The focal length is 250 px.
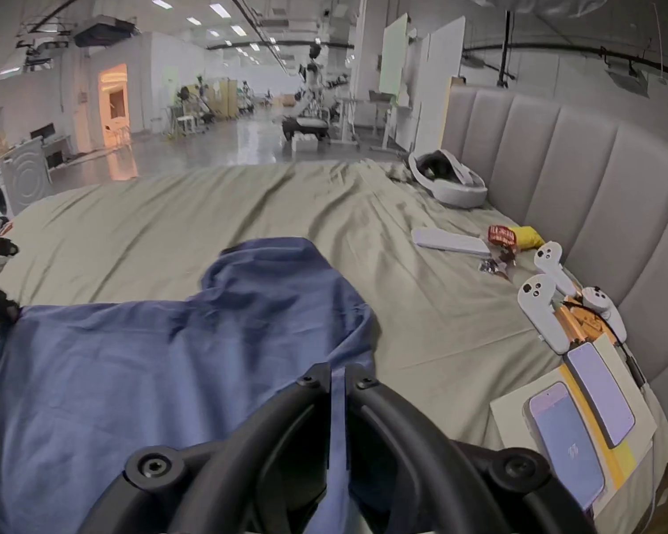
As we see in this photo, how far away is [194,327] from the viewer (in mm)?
257

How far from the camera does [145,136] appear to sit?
4674 millimetres

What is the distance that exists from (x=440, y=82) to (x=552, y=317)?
287.2 centimetres

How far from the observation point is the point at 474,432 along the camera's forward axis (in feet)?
0.589

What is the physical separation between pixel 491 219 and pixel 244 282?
57.2 cm

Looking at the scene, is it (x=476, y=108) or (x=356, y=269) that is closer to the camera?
(x=356, y=269)

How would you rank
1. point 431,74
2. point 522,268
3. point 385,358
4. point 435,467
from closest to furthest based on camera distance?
point 435,467, point 385,358, point 522,268, point 431,74

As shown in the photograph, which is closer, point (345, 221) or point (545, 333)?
point (545, 333)

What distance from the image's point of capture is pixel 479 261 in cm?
40.1

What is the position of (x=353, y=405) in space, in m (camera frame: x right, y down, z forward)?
(0.007, 0.049, 0.080)

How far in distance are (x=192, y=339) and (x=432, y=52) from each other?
3480mm

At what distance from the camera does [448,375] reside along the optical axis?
0.233m

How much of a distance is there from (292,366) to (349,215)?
33.9cm

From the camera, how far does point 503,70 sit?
77.8cm

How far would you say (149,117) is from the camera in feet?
14.544

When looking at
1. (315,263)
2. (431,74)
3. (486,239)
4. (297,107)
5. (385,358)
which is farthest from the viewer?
(297,107)

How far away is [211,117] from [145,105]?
1844mm

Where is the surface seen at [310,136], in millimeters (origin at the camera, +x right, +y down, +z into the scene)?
(-315, -1759, 3091)

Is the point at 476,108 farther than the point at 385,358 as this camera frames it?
Yes

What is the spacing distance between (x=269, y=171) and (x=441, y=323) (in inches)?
25.11

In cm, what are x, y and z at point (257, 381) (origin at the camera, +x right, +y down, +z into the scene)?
(-7.2, 10.8, 21.5)

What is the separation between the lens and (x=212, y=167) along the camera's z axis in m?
0.750

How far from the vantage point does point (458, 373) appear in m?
0.234
